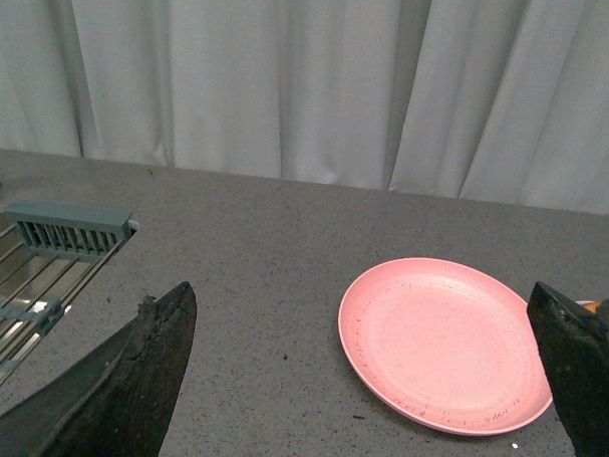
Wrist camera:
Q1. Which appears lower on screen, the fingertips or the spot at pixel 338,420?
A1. In the image, the spot at pixel 338,420 appears lower than the fingertips.

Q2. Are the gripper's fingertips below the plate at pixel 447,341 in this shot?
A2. No.

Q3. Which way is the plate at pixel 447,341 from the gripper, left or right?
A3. Right.

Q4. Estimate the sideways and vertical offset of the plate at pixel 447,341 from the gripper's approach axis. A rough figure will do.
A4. Go 5 inches right and 11 inches down.

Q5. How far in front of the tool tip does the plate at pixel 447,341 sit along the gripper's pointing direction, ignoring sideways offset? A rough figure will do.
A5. It's 9 inches.

